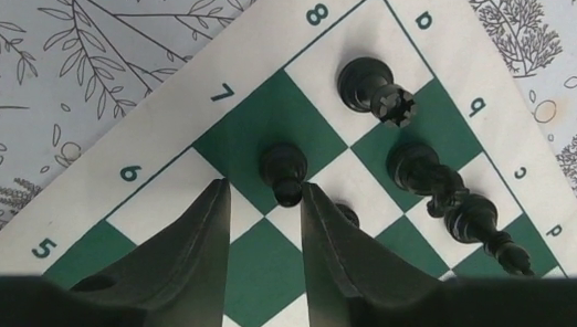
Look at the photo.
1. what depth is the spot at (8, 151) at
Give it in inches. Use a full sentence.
From the lens, the spot at (8, 151) is about 5.4 inches away.
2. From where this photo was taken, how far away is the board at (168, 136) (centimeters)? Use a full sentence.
From the lens, the board at (168, 136) is about 14.5 centimeters away.
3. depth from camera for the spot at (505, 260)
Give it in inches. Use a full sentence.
The spot at (505, 260) lies at roughly 6.3 inches from the camera.
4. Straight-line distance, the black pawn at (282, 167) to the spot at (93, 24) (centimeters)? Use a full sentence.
Going straight from the black pawn at (282, 167) to the spot at (93, 24) covers 7.0 centimeters.
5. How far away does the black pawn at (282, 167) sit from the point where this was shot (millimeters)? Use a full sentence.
The range from the camera to the black pawn at (282, 167) is 152 millimeters.
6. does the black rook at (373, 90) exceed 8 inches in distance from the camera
no
